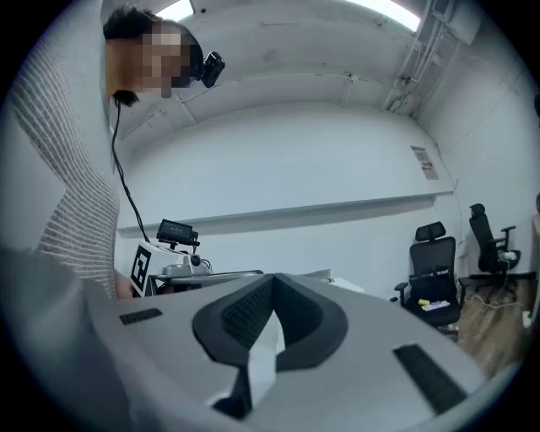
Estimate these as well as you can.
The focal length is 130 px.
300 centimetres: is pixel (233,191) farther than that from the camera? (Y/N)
N
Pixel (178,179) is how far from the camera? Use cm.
It's about 137.2 centimetres away.
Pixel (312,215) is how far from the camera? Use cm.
The camera is 118.5 centimetres from pixel (312,215).
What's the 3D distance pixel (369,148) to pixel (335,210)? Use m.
Estimated: 0.934 metres.
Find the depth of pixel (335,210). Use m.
About 1.188 metres from the camera.
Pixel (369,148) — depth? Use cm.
122.3 centimetres, roughly.
